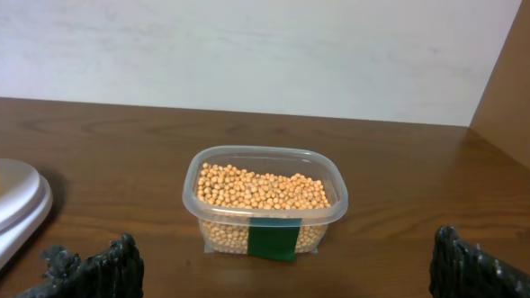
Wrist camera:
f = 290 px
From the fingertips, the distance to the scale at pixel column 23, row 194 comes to 32 centimetres.
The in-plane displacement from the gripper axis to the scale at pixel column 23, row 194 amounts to 26 centimetres left and 8 centimetres down.
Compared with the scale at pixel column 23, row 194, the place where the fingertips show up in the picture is lower.
